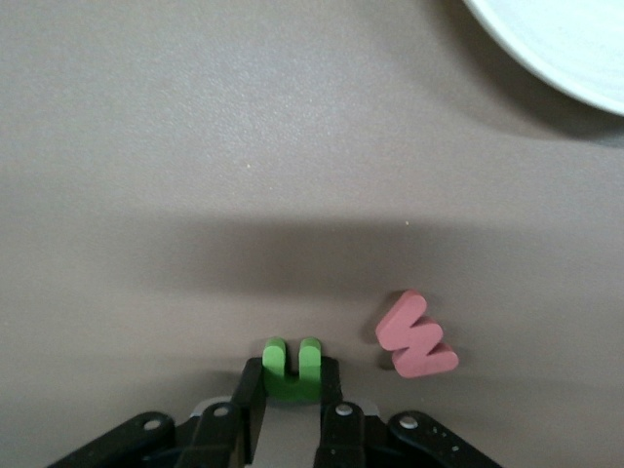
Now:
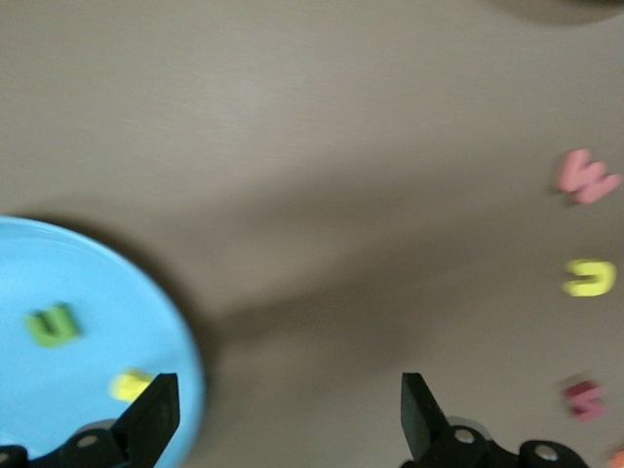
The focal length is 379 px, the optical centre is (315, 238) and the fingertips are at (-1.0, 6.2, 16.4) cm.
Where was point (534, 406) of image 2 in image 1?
out of view
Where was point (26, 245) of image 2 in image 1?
out of view
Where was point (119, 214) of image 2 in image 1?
out of view
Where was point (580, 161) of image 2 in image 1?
[413, 312]
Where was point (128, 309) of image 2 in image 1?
out of view
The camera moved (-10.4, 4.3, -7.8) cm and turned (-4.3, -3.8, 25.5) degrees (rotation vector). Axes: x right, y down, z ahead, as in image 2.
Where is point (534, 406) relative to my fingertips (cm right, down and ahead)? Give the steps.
In image 1: out of view, so can't triangulate
Estimated depth ≈ 26.7 cm
Right of the camera ≈ 15.7 cm
Down from the camera ≈ 12.0 cm
Offset = (right, down, depth) − fingertips = (15.7, 12.0, 26.7) − (-1.0, 6.2, 16.4) = (16.7, 5.8, 10.3) cm
Is that point where the fingertips would close? no
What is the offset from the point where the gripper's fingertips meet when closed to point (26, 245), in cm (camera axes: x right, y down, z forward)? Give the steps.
In image 1: out of view, so can't triangulate
Estimated depth ≈ 21.2 cm
Right of the camera = (x − centre x) × depth / focal length = (26 − 315) × 21.2 / 379 = -16.2 cm
Down from the camera = (y − centre y) × depth / focal length = (245 − 238) × 21.2 / 379 = 0.4 cm
Offset = (right, down, depth) − fingertips = (-16.2, 0.4, 21.2) − (-1.0, 6.2, 16.4) = (-15.2, -5.8, 4.8) cm
Is that point where the fingertips would close? no
